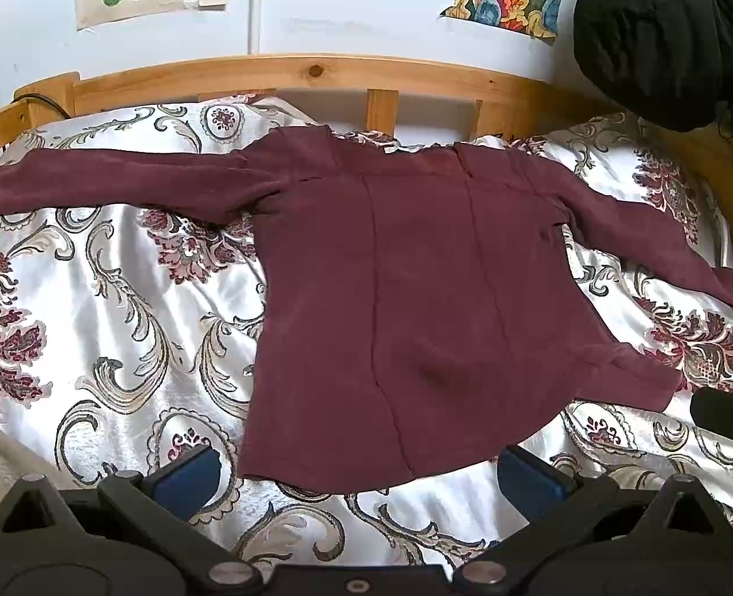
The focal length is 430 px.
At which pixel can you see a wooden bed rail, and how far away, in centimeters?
(296, 72), 59.8 centimeters

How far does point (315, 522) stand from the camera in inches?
10.02

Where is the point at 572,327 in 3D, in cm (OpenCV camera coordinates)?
(21.5, 2.7, 41.6)

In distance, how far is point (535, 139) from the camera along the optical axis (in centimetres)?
67.8

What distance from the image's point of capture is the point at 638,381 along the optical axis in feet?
1.135

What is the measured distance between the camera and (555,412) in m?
0.317

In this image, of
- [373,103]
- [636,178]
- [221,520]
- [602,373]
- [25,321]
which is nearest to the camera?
[221,520]

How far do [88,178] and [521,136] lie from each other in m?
0.696

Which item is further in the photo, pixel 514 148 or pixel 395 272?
pixel 514 148

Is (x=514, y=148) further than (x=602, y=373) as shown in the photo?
Yes

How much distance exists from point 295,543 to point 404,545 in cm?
7.1

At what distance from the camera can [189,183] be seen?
0.426m

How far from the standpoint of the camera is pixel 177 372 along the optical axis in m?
0.329

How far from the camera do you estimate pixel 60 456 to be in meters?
0.251

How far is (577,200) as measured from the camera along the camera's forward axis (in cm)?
53.6

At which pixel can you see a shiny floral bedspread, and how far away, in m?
[83,317], 0.303 m

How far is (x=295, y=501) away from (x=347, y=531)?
0.041m

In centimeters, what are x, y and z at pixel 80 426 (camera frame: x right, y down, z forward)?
(-22.1, 9.3, 27.0)

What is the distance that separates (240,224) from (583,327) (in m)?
0.390
